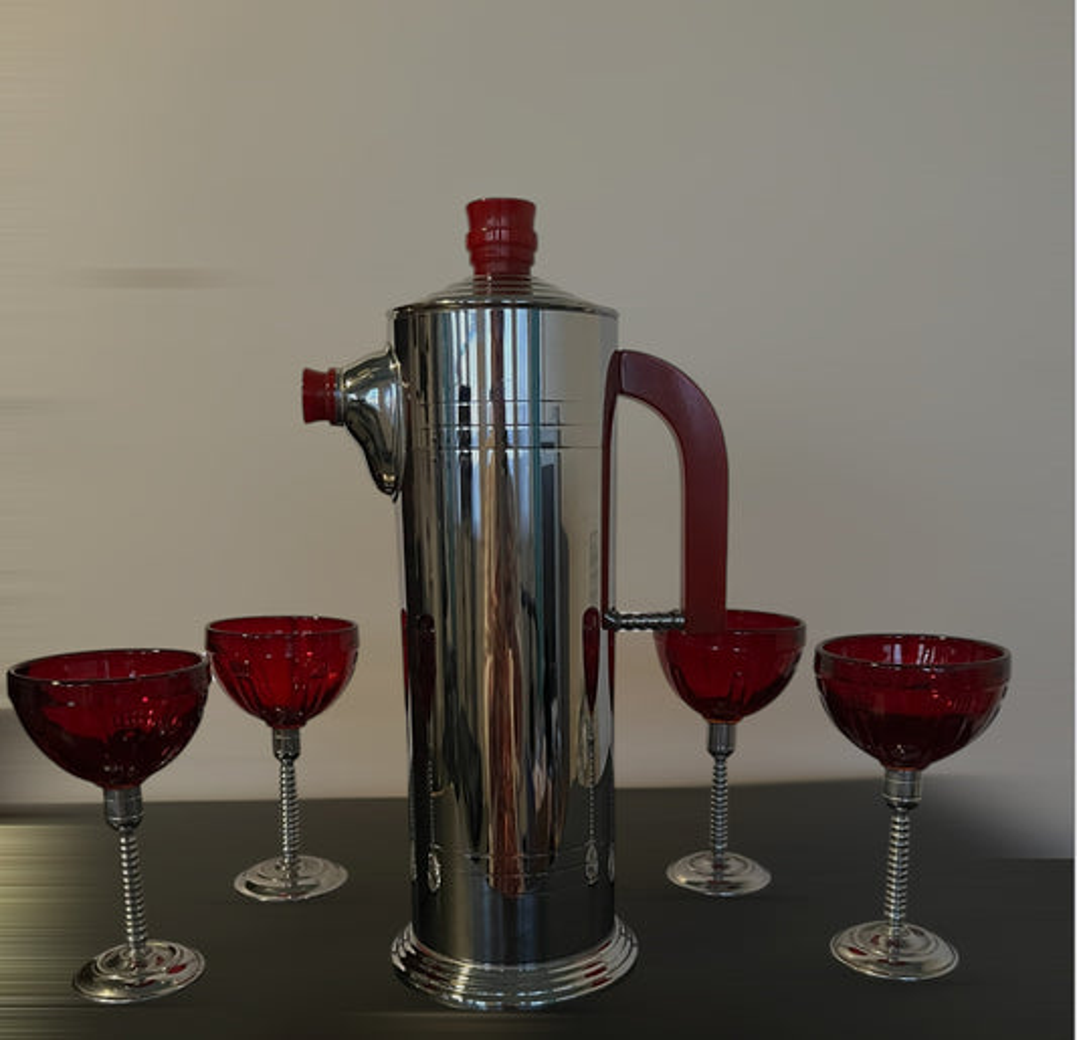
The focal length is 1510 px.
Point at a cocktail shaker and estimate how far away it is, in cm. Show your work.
Position in the image: (516, 610)
Edges: (504, 198), (522, 1004)
Span in the image = sqrt((522 - 504)^2 + (1004 - 198)^2) = 806 px
Physical span ≈ 31.3 cm
Distance from the camera = focal length * physical span / span in the image = 1510 * 31.3 / 806 = 58.6 cm
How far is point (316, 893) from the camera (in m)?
0.67
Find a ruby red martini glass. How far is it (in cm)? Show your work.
Position in the image: (118, 756)
Edges: (106, 651), (142, 998)
Span in the image = sqrt((142 - 106)^2 + (998 - 651)^2) = 349 px
Physical span ≈ 13.7 cm
Distance from the camera = focal length * physical span / span in the image = 1510 * 13.7 / 349 = 59.3 cm
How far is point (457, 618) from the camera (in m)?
0.58
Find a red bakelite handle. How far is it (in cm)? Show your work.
Position in the image: (694, 475)
Edges: (649, 354), (724, 629)
Span in the image = sqrt((724 - 649)^2 + (629 - 354)^2) = 285 px
Physical span ≈ 11.6 cm
Distance from the camera = focal length * physical span / span in the image = 1510 * 11.6 / 285 = 61.5 cm
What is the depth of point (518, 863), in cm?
58.9
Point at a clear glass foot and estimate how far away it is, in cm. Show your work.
Position in the image: (138, 972)
Edges: (73, 984), (205, 962)
Span in the image = sqrt((205 - 73)^2 + (984 - 962)^2) = 134 px
Physical span ≈ 5.2 cm
Distance from the camera = focal length * physical span / span in the image = 1510 * 5.2 / 134 = 58.6 cm
